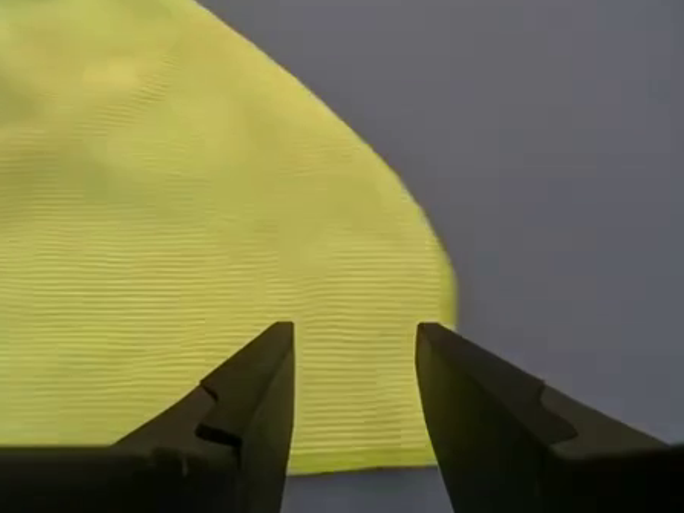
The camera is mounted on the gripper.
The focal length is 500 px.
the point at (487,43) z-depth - 0.24 m
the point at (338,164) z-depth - 0.19 m
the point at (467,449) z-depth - 0.08 m
